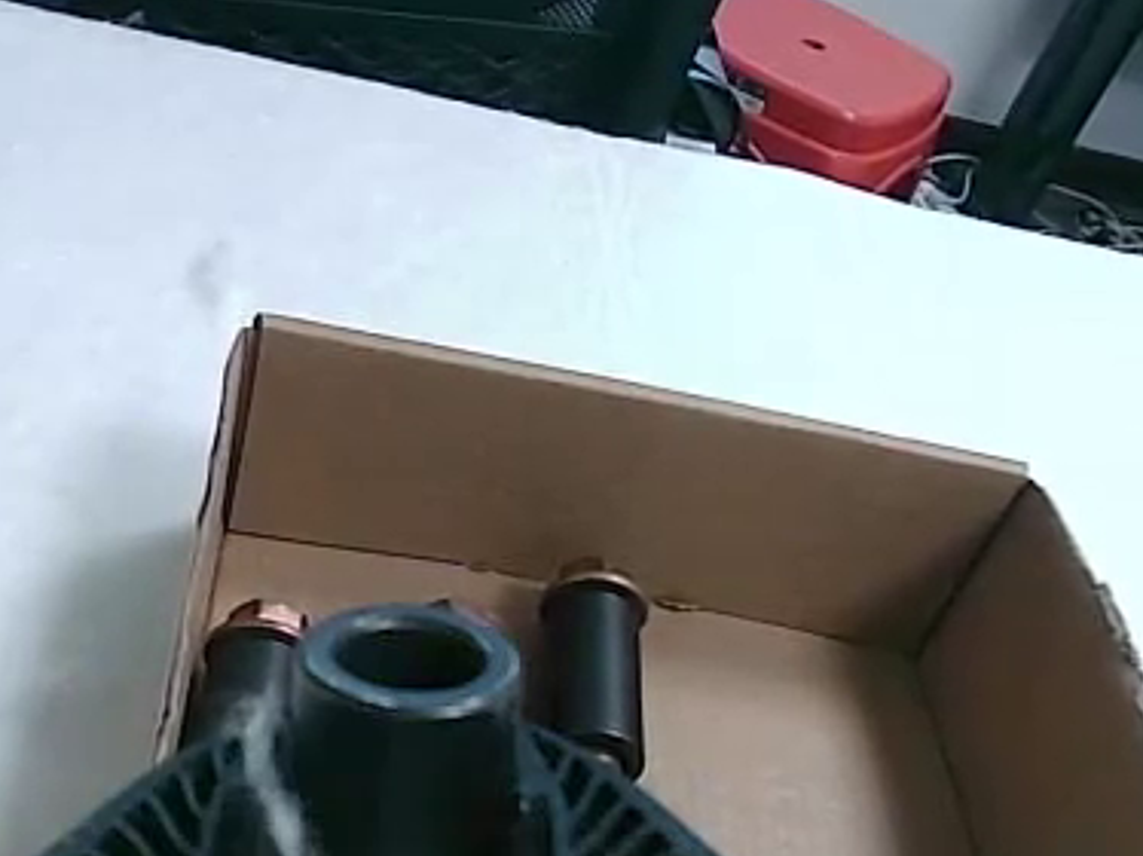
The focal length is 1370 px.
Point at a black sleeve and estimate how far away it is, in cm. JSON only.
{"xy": [401, 713], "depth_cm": 11.6}
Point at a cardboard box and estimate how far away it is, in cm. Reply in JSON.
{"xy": [667, 487], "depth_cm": 27.5}
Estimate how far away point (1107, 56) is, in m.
2.127
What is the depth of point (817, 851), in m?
0.259
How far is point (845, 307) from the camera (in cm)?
41.0
